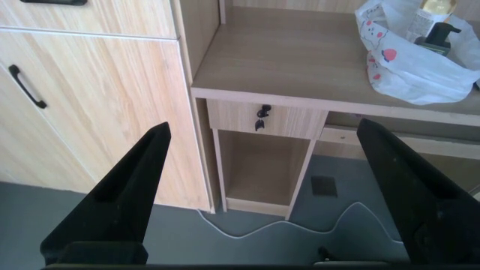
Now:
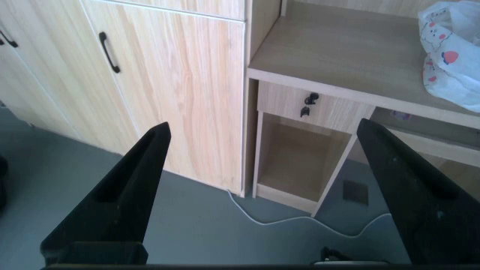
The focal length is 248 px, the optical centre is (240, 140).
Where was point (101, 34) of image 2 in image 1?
[12, 67]
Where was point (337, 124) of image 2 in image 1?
[294, 131]
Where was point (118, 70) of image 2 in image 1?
[44, 105]
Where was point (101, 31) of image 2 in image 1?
[11, 64]
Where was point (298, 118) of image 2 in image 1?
[254, 131]
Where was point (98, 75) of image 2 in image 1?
[21, 112]
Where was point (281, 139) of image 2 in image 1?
[244, 146]
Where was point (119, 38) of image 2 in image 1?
[36, 70]
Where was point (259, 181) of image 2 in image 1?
[227, 195]
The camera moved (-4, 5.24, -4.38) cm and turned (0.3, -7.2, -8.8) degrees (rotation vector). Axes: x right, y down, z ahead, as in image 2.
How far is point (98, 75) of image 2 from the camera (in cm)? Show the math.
In image 1: (21, 112)
Lens distortion: small
Without the rotation = (21, 112) rotated by (-0.3, 7.2, 8.8) degrees = (77, 88)
Disparity in x = 77 − 98 = -21 px
Pixels from centre = 77 − 240 = -163 px
Depth = (focal length × move right − pixels from centre × move ahead) ÷ disparity = (248 × (-4) − (-163) × (-4.38)) ÷ (-21) = (-992 − 713.94) ÷ (-21) = -1705.94 ÷ (-21) = 81.2 cm
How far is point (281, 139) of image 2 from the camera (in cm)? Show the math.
In image 1: (244, 146)
Lens distortion: small
Without the rotation = (244, 146) rotated by (-0.3, 7.2, 8.8) degrees = (274, 150)
Disparity in y = 150 − 139 = 11 px
Pixels from centre = 150 − 140 = 10 px
Depth = (focal length × move down − pixels from centre × move ahead) ÷ disparity = (248 × 5.24 − 10 × (-4.38)) ÷ 11 = (1299.52 − (-43.8)) ÷ 11 = 1343.32 ÷ 11 = 122.1 cm
